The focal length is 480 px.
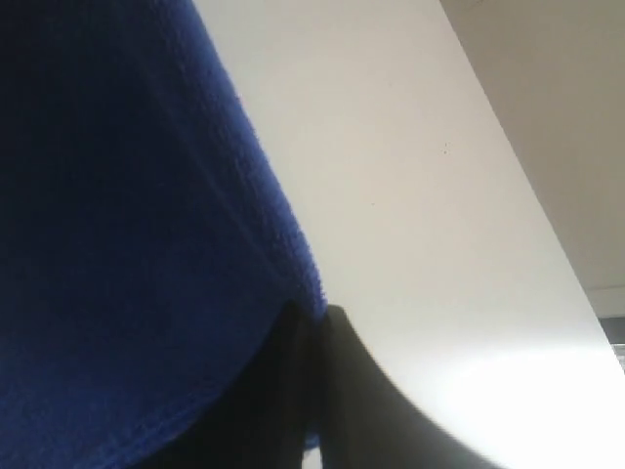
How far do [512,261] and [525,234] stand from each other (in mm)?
40

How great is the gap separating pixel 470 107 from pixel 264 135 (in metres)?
0.219

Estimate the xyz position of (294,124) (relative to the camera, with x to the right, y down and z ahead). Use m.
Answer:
(-0.009, -0.049, 0.262)

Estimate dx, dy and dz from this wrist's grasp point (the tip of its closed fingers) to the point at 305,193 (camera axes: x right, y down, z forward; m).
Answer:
(-0.003, -0.043, 0.133)

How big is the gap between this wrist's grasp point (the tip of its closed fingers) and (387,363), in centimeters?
15.3

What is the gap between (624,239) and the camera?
0.677 meters

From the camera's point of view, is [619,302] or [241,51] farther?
[619,302]

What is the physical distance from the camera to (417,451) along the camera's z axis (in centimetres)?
6.2

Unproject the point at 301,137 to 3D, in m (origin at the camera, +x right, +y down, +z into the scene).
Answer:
(-0.006, -0.042, 0.263)

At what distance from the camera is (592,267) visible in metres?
0.722

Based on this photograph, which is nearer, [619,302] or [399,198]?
[399,198]

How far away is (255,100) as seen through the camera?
249 millimetres

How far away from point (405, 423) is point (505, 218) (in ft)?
1.128

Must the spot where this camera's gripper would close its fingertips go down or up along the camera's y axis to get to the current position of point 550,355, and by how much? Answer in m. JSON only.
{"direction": "down", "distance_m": 0.076}

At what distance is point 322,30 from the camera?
0.300 metres

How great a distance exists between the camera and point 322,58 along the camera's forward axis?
11.53 inches

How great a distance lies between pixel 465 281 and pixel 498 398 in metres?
0.076

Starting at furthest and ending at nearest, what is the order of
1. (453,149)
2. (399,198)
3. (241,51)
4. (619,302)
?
(619,302)
(453,149)
(399,198)
(241,51)

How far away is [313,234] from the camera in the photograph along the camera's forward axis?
25.0 cm

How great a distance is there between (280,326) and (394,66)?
27.8 centimetres

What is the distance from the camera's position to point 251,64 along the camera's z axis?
0.254 meters

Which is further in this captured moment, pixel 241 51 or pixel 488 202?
pixel 488 202

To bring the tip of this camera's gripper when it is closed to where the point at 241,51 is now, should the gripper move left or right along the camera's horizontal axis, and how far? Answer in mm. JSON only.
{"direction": "left", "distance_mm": 36}

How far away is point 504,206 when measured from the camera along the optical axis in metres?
0.388

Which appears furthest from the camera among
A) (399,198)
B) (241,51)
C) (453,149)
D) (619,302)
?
(619,302)

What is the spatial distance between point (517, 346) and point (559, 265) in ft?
0.377

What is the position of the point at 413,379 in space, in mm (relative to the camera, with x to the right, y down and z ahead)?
(57, 92, 268)
